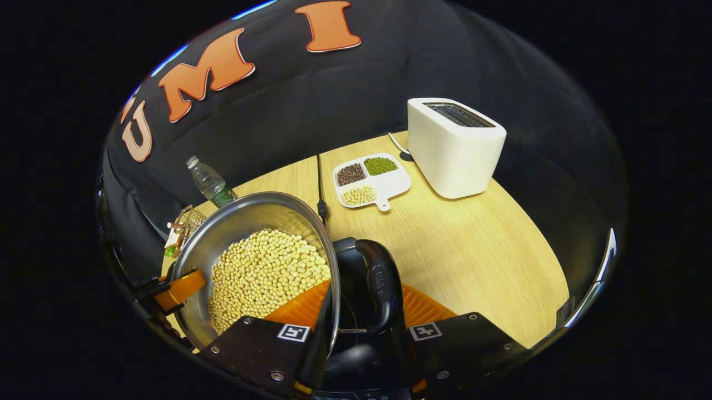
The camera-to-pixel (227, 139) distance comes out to 407 mm.
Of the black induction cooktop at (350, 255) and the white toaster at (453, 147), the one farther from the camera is the white toaster.
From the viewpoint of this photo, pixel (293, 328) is 62 mm away.
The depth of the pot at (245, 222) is 204 mm.
